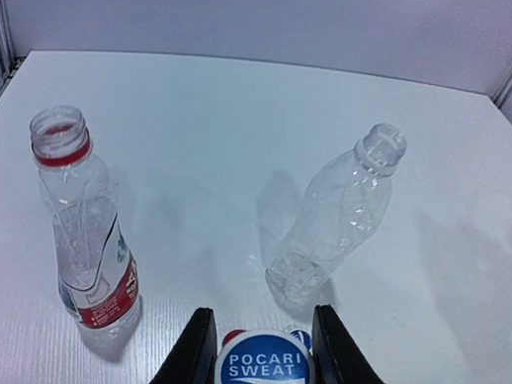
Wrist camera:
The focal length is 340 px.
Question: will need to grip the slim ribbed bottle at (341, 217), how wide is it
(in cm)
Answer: 6.2 cm

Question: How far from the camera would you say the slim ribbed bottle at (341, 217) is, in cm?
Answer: 23.4 cm

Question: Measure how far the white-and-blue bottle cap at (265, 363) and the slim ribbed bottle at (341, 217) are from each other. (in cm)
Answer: 16.7 cm

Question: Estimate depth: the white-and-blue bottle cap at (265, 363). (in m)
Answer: 0.079 m

